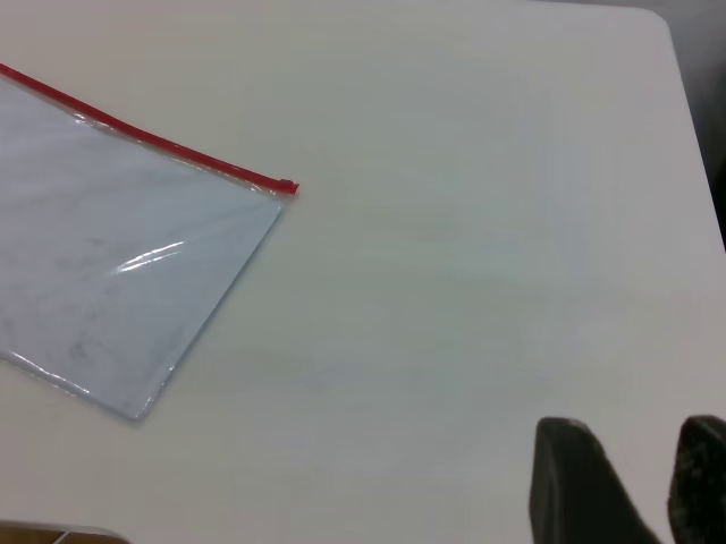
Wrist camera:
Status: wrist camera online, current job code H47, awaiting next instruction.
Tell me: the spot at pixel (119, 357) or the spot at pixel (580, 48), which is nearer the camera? The spot at pixel (119, 357) is nearer.
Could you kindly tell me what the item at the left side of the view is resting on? A pale tabletop
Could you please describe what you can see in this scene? A pale, mostly bare tabletop fills the view, with a clear plastic pouch that has a red zip edge lying on the left. Two dark gripper fingers reach in at the bottom right. A small part of something brown is visible at the bottom left corner.
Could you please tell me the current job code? H47
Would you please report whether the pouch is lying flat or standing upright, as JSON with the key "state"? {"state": "lying flat"}
